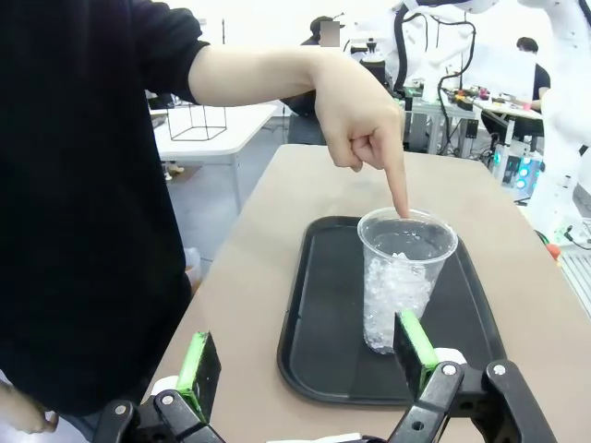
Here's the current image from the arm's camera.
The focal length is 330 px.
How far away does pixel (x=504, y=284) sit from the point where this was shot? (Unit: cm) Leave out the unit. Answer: 44.5
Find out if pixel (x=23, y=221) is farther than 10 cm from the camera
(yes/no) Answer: Yes.
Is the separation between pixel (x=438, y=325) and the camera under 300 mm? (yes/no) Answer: No.
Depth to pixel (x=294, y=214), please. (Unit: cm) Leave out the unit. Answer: 59.9
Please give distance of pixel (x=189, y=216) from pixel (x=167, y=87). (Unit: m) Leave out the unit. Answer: 1.960
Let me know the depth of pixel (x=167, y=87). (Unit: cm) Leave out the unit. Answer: 40.5
